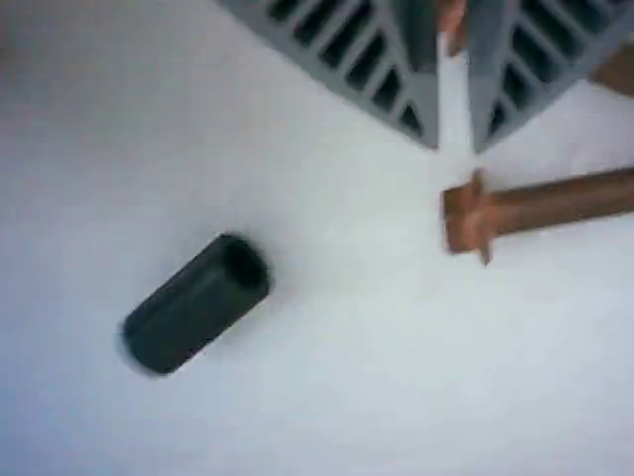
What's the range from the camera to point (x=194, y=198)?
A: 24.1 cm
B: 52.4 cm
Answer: A
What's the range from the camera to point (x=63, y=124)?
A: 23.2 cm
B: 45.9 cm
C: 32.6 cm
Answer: A
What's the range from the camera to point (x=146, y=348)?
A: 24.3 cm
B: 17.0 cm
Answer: B
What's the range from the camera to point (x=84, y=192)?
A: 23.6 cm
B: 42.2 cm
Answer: A
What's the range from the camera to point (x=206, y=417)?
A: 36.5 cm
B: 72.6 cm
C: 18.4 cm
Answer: C
